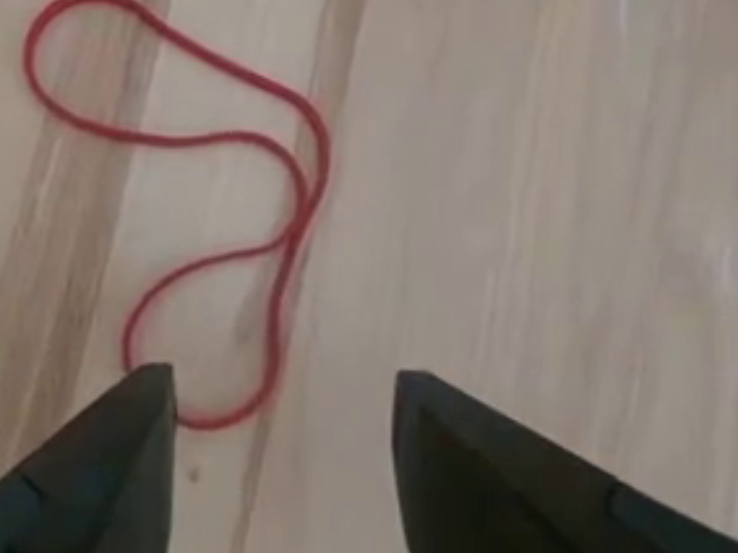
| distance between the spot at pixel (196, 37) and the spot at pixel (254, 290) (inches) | 2.5 |
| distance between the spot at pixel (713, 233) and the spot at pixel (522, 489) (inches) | 7.3 |
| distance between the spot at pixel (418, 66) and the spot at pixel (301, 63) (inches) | 1.2 |
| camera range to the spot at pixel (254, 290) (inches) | 8.0 |
